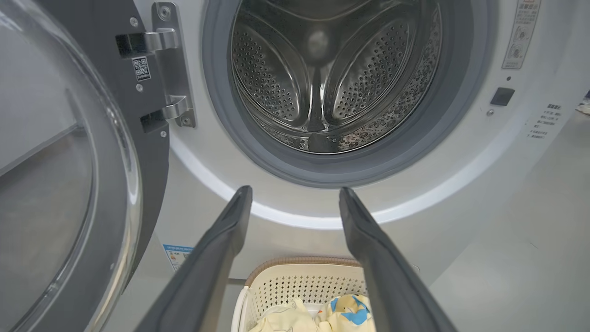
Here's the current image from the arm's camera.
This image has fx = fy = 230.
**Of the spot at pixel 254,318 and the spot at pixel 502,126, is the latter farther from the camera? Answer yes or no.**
no

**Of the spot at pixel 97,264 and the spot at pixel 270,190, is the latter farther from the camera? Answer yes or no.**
yes

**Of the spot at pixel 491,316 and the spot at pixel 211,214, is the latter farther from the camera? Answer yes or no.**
no

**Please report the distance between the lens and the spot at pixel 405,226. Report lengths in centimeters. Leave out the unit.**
38.3

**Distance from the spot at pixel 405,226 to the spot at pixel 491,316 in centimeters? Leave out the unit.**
37.4

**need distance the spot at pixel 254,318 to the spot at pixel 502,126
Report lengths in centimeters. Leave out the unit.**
47.8

